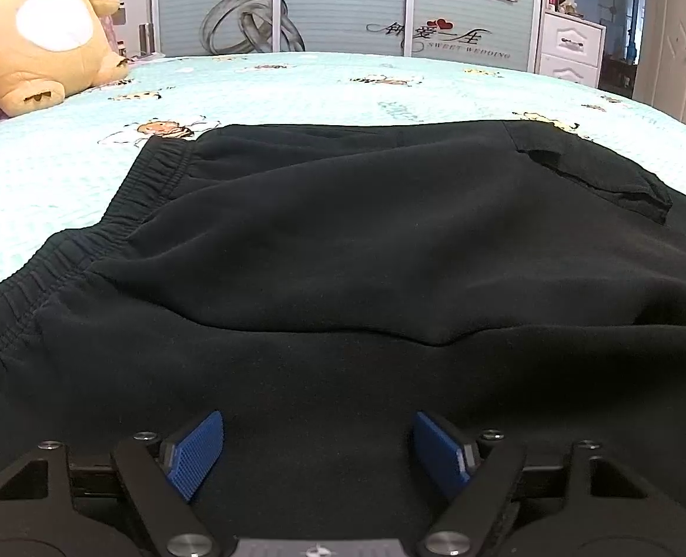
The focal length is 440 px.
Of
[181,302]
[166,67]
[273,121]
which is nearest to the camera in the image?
[181,302]

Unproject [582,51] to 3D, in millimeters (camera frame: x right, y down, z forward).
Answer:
(1288, -1232, 1855)

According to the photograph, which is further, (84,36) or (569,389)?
(84,36)

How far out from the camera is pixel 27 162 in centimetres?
39.7

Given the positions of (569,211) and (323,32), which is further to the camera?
(323,32)

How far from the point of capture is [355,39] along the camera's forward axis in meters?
1.989

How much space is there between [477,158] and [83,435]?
0.248m

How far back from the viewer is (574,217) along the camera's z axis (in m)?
0.239

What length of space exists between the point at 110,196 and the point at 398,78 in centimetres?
68.9

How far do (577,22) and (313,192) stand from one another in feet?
7.860

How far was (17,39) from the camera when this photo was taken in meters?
0.654

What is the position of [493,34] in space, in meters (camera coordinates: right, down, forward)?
(0.779, -1.257, 1.890)

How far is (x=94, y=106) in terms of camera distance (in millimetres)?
646

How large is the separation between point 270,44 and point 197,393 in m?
2.269

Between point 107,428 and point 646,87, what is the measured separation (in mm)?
3481

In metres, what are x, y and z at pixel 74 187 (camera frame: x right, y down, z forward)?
(-0.231, -0.084, 0.323)

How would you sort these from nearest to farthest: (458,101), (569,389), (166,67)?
(569,389) < (458,101) < (166,67)

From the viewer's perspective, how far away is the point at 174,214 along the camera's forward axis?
20.6 centimetres

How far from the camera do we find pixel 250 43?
6.548ft

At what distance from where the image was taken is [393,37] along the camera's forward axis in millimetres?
1963

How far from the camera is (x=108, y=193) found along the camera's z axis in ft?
1.019

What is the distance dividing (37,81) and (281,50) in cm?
153.7

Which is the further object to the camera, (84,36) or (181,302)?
(84,36)
